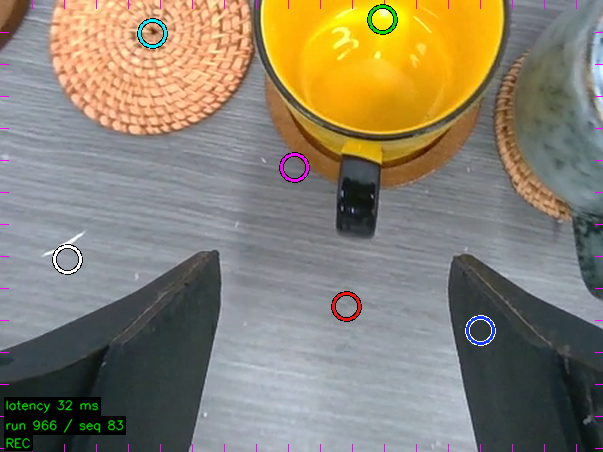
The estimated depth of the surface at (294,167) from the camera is 275 mm.
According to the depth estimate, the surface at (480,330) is 116 mm from the camera.
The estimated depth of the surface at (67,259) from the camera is 286 mm.
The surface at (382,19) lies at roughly 251 mm from the camera.
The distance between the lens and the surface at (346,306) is 272 mm.
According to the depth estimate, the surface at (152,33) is 277 mm from the camera.
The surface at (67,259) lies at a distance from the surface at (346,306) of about 147 mm.
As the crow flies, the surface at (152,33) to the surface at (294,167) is 101 mm.
